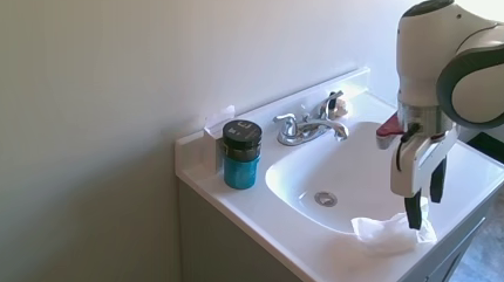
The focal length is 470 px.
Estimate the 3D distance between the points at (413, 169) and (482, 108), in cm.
15.2
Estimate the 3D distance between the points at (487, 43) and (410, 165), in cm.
18.6
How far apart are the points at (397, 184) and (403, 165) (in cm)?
3.2
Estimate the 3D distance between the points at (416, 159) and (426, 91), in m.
0.096
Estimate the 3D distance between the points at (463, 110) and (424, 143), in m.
0.135
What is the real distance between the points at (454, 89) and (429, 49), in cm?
9.6
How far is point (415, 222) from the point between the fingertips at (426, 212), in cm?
5.2
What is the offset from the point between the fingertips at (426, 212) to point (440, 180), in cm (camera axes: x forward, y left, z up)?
-0.6, -2.3, 5.5
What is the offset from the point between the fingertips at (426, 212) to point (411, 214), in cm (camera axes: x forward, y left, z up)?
-4.9, 3.7, -0.3
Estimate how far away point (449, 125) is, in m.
0.682
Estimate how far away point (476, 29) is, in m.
0.601
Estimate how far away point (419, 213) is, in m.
0.756
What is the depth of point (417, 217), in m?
0.763
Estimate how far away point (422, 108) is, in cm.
66.6
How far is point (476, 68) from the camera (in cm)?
52.7
